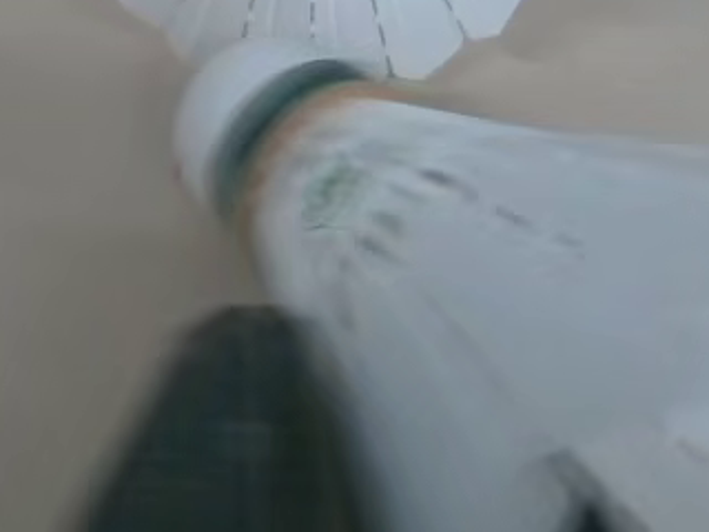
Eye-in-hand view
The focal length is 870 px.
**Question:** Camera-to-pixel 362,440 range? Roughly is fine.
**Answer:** 3 inches.

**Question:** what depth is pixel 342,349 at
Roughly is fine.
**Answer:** 3 inches.

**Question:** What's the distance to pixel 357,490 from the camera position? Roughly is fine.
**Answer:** 3 inches.

